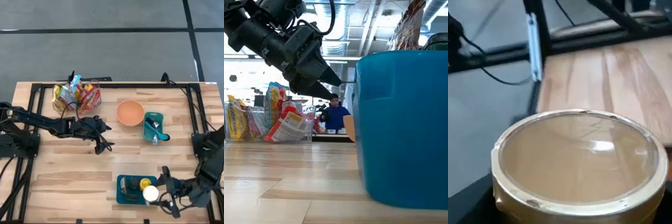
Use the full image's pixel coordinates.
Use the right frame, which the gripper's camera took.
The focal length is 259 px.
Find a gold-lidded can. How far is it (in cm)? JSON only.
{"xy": [579, 183], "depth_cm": 8.3}
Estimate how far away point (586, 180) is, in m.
0.08
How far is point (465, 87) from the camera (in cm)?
250.2
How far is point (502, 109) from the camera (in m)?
2.08
